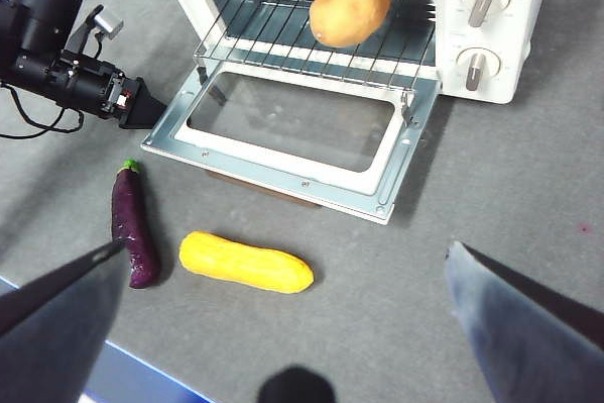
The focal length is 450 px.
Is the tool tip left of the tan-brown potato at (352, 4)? yes
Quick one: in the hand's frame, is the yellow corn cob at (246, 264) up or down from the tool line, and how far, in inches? The up/down move of the end effector in its own frame that lines it up with the yellow corn cob at (246, 264) is 6.4 in down.
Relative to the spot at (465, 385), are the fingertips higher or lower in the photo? In the photo, the fingertips appear higher than the spot at (465, 385).
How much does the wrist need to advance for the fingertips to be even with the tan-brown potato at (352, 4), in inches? 12.5 in more.
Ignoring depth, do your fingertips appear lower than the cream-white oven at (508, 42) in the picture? Yes.
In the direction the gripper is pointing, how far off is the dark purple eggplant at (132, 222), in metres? 0.299 m from the fingertips.
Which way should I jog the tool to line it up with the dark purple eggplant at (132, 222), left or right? From what I can see, left.
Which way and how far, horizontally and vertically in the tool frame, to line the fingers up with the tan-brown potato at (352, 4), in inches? To line the gripper up with the tan-brown potato at (352, 4) in its own frame, it should move 2.3 in to the right and 2.2 in up.
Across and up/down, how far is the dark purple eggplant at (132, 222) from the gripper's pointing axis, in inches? Move the gripper 6.3 in to the left and 6.1 in down.
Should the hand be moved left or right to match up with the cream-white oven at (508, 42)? Easy: right.
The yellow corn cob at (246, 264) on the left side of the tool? yes
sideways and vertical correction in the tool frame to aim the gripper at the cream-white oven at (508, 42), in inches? Aligning the claw with the cream-white oven at (508, 42) in the tool frame takes 7.1 in to the right and 1.1 in up.
